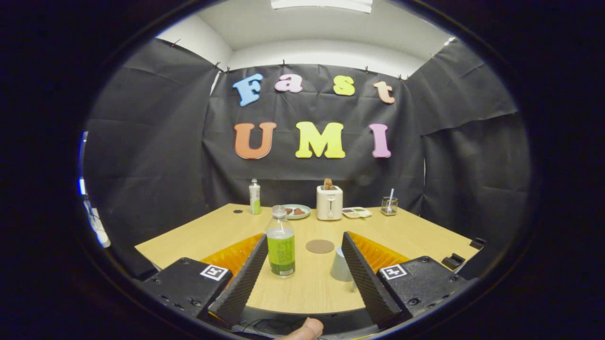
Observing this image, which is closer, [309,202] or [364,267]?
[364,267]

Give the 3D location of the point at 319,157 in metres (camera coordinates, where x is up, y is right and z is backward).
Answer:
(0.123, 0.088, -1.029)

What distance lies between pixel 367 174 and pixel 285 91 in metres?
0.964

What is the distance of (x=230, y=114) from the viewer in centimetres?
100.1

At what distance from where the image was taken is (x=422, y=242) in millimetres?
370

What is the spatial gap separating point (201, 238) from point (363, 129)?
1223 millimetres

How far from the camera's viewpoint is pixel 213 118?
0.933 m

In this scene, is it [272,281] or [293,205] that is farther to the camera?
[293,205]

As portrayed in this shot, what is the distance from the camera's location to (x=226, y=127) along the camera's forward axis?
979 millimetres

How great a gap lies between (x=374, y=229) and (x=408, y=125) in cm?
108.1

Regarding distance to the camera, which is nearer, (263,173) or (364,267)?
(364,267)

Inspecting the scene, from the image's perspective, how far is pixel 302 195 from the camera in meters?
1.010

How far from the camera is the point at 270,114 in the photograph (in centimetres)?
102.5

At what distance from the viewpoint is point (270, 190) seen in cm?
100.1

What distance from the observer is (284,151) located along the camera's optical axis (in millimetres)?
1018

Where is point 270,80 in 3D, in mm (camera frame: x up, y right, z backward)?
(901, -307, -1031)

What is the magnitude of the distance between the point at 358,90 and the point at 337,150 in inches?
26.13

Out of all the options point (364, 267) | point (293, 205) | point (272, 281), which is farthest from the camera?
point (293, 205)

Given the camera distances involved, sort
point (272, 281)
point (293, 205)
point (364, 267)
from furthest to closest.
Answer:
point (293, 205)
point (272, 281)
point (364, 267)

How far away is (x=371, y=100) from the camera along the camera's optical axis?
1059 millimetres

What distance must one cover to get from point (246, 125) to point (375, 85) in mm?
1200

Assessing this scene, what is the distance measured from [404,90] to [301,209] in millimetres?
1575

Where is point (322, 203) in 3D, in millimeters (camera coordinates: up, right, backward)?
(-165, 73, -717)
